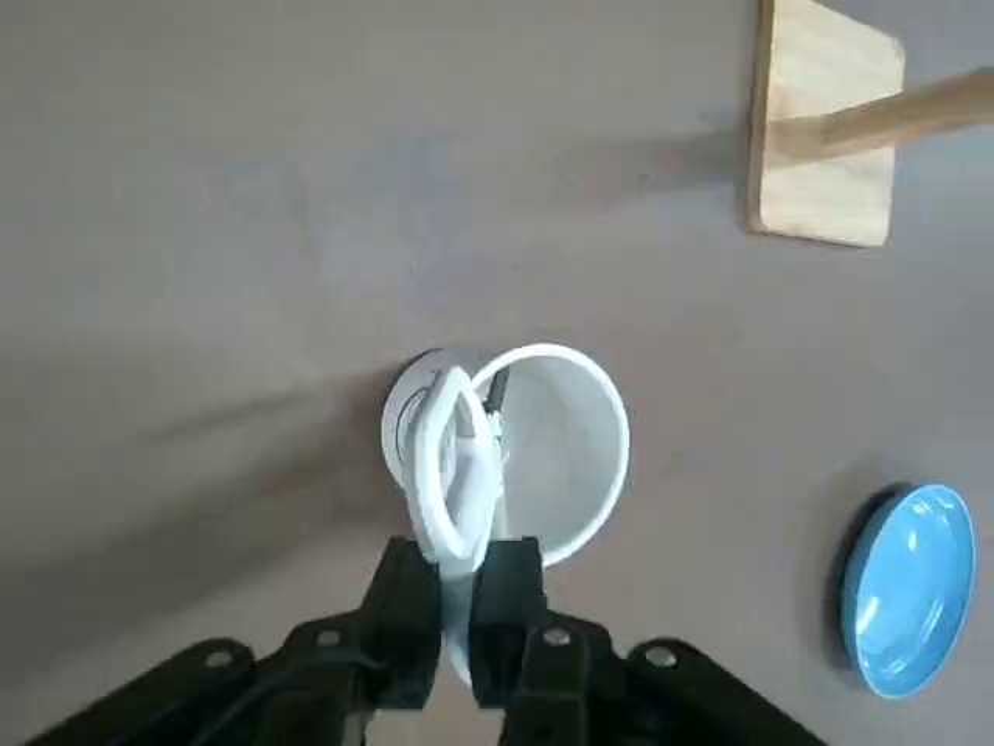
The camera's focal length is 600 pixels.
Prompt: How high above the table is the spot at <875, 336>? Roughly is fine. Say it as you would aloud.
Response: zero inches

